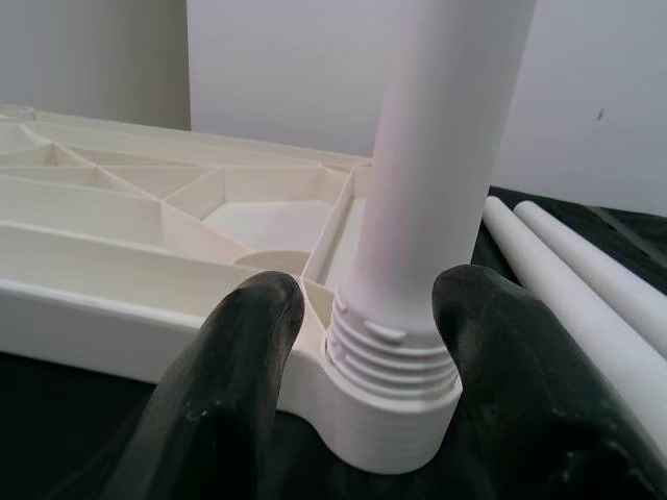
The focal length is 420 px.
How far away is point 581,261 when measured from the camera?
267mm

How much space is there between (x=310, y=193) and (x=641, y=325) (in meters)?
0.258

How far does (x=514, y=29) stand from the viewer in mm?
91

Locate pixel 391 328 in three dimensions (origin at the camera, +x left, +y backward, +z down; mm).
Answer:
(-15, -113, 23)

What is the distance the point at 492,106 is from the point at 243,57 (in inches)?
19.49

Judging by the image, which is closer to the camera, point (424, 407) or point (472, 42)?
point (472, 42)

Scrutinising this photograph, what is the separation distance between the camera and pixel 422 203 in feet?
0.333

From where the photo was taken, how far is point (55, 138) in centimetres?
37.9

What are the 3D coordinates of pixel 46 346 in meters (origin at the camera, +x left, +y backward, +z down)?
(0.106, -0.155, 0.038)

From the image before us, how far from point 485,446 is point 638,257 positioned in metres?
0.361

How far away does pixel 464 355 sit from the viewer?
8.7 cm

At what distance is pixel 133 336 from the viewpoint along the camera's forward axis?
0.146m

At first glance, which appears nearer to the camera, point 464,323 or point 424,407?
point 464,323

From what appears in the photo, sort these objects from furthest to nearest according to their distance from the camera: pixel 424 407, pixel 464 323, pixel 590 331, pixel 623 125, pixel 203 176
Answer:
pixel 623 125, pixel 203 176, pixel 590 331, pixel 424 407, pixel 464 323

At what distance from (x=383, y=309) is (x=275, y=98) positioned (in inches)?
18.53

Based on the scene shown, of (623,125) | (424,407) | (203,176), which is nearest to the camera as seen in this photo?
(424,407)

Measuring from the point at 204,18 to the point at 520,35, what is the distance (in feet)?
1.727

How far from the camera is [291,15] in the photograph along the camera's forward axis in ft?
1.627

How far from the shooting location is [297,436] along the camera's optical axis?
0.144 metres

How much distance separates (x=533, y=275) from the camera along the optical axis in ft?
0.815

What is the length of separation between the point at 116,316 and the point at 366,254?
0.297 feet

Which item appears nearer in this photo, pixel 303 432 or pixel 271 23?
pixel 303 432

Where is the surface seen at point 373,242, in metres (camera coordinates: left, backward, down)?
(-0.010, -0.113, -0.001)
